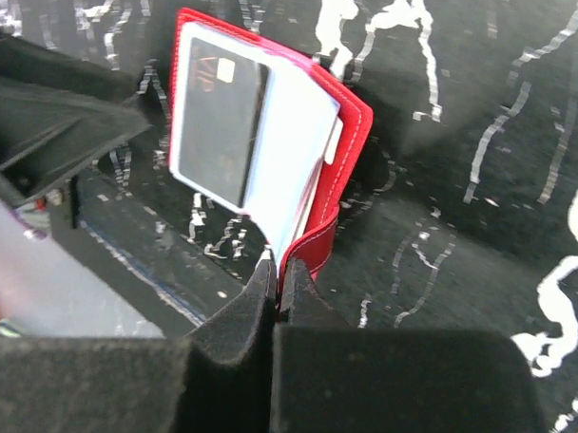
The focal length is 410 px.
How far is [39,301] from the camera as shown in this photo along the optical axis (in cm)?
57.1

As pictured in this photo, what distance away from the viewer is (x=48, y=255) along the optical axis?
493 millimetres

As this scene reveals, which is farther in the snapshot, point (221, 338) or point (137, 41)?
point (137, 41)

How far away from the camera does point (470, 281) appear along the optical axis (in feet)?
0.637

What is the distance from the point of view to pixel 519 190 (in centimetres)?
16.8

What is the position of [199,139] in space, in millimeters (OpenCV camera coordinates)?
(-54, -47, 252)

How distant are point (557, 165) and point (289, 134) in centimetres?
12.3

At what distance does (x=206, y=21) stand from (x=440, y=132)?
0.145 m

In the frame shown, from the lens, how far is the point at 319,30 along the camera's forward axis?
197 millimetres

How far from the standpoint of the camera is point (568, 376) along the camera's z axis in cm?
18.1

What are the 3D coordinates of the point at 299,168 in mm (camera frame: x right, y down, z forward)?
(6, -25, 216)

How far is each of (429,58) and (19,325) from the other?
732mm

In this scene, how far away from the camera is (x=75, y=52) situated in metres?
0.322

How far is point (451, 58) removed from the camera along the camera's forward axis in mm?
167

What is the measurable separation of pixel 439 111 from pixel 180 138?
15.8 centimetres

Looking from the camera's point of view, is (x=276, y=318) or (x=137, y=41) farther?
(x=137, y=41)

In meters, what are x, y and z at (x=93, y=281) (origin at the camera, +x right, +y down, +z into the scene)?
(-0.206, 0.069, 0.441)

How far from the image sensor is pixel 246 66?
8.43 inches

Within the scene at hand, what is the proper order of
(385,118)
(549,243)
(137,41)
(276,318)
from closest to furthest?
(276,318)
(549,243)
(385,118)
(137,41)

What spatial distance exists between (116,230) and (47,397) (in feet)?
1.228

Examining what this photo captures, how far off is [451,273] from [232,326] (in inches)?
5.73

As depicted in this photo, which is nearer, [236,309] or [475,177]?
[236,309]

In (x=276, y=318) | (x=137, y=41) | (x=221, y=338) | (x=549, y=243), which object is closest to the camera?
(x=221, y=338)
